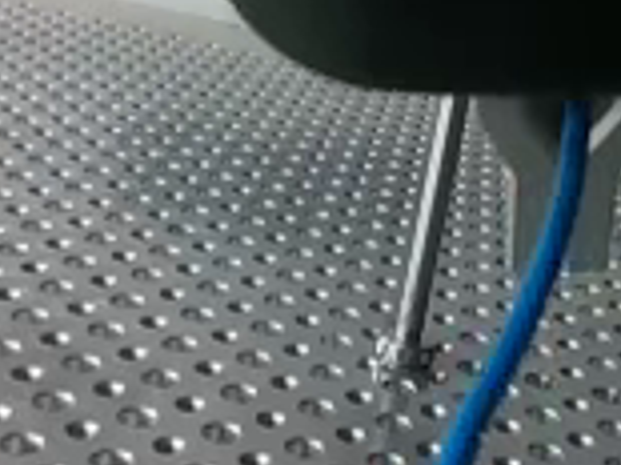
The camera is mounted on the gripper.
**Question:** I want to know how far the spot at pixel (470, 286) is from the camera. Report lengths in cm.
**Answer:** approx. 40.7 centimetres

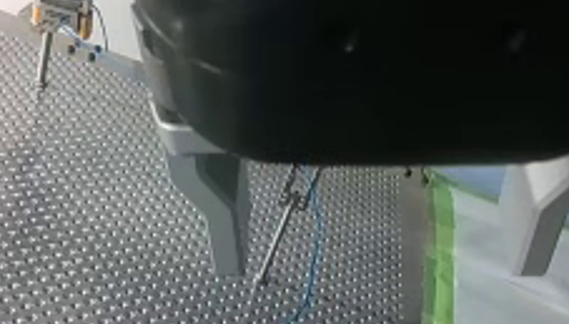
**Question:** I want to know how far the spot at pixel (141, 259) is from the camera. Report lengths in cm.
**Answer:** approx. 81.5 centimetres

